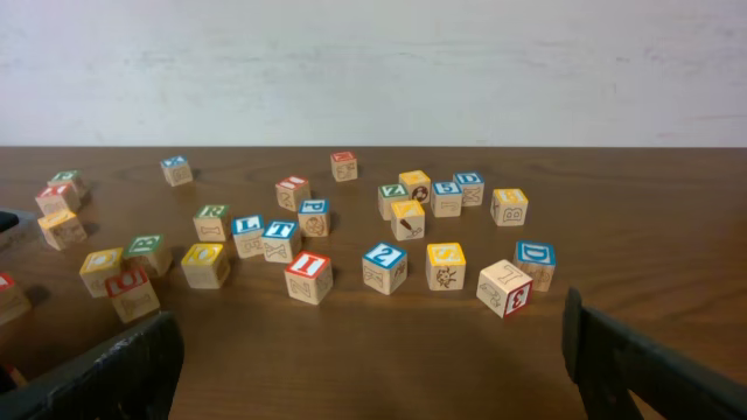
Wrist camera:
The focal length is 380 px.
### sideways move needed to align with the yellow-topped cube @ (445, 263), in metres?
Right by 0.062 m

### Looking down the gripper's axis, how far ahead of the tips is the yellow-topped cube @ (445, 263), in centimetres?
Approx. 19.9 cm

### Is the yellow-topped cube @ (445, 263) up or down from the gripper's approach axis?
Down

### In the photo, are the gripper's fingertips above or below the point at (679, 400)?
Above

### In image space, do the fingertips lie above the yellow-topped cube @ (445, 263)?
No

